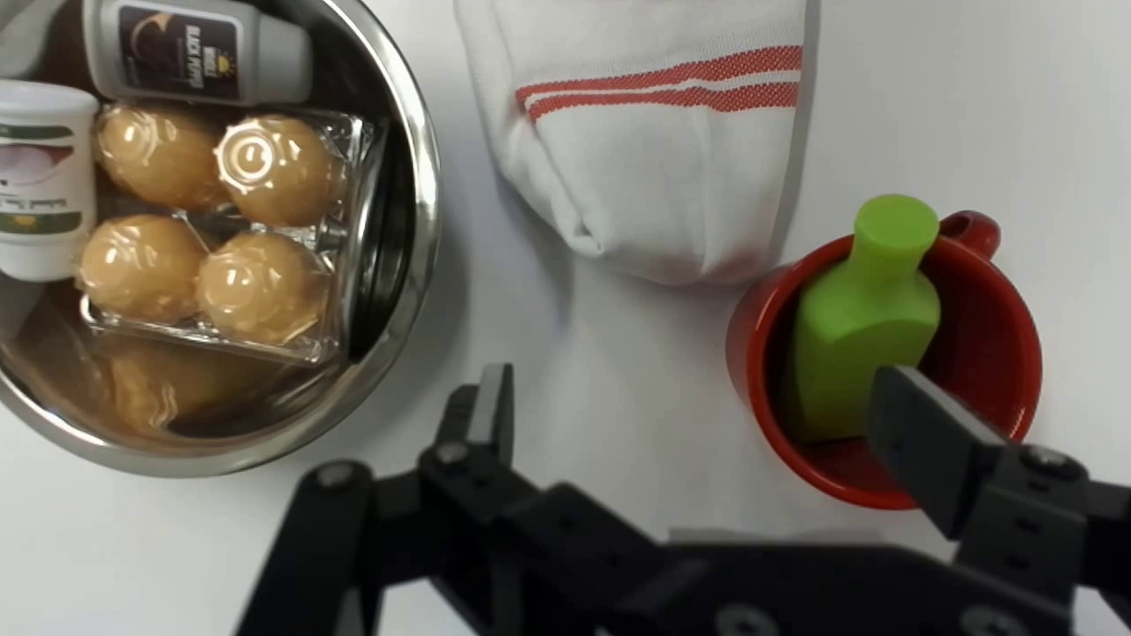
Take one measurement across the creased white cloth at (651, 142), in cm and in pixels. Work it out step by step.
Actual size: about 12.8 cm
Opposite edges: (489, 142), (796, 142)
Size in the image = 796 - 489 = 307 px
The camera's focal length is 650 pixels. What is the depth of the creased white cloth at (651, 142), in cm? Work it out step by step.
Distance from the camera = focal length * actual size / size in the image = 650 * 12.8 / 307 = 27.1 cm
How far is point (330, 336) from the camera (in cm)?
25.7
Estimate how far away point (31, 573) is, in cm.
33.0
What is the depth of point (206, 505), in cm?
32.1
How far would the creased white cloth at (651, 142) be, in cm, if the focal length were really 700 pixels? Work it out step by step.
Distance from the camera = focal length * actual size / size in the image = 700 * 12.8 / 307 = 29.2 cm
